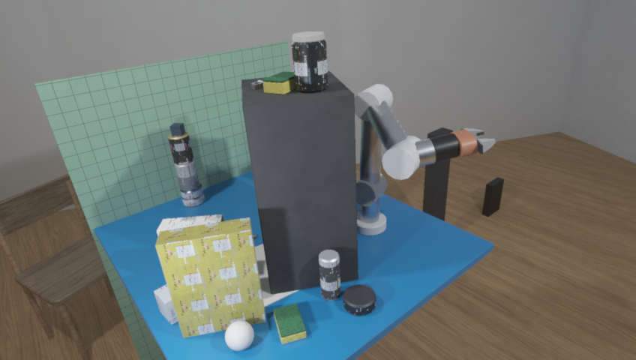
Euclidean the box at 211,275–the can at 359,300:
373mm
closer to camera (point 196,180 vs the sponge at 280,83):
The sponge at 280,83
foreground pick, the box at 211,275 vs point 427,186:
The box at 211,275
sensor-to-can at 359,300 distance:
1009mm
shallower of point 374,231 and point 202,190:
Point 374,231
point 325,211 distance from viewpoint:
1008mm
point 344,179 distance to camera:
978mm
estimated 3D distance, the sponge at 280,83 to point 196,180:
767mm
